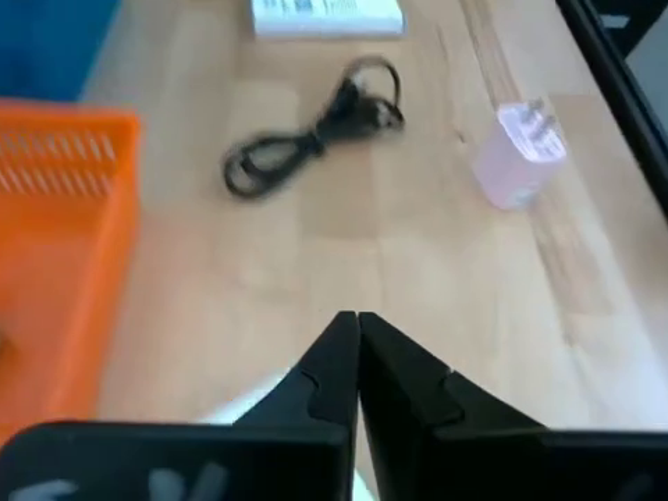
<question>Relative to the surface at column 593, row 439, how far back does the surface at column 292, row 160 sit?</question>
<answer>23.7 centimeters.</answer>
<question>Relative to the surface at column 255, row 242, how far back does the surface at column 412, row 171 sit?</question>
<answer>4.3 centimeters.</answer>
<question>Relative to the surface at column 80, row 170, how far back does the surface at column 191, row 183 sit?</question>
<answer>3.5 centimeters.</answer>
